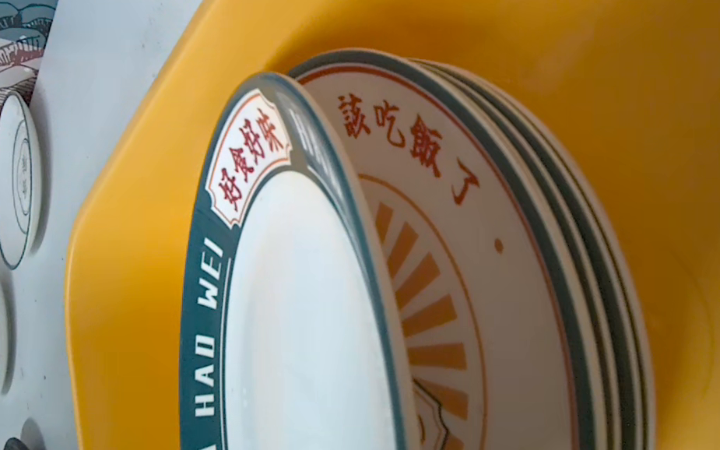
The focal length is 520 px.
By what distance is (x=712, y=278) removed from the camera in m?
0.122

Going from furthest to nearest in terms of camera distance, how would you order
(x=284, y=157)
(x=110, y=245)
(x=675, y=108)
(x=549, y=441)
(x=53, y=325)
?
1. (x=53, y=325)
2. (x=110, y=245)
3. (x=284, y=157)
4. (x=675, y=108)
5. (x=549, y=441)

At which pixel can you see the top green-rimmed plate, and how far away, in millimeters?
(311,360), 155 millimeters

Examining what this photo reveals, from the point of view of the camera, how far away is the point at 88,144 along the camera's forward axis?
0.481 m

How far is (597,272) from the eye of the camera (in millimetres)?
111

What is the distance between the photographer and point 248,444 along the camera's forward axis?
0.197 metres

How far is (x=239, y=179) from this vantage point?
0.189 meters

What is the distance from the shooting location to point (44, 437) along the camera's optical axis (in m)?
0.606

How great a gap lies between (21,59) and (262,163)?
563 mm

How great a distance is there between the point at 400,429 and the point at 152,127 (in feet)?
0.534

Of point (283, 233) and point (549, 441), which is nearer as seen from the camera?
point (549, 441)

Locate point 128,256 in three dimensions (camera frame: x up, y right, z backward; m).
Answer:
(-0.013, -0.112, -0.275)

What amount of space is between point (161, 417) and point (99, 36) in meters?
0.316

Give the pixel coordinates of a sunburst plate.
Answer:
[480,296]

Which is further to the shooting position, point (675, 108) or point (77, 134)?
point (77, 134)

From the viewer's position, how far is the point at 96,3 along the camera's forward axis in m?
0.461

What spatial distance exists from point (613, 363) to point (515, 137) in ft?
0.165

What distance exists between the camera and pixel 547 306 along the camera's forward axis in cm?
10.3

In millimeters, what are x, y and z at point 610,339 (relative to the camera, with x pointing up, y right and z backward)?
(-23, 54, -108)
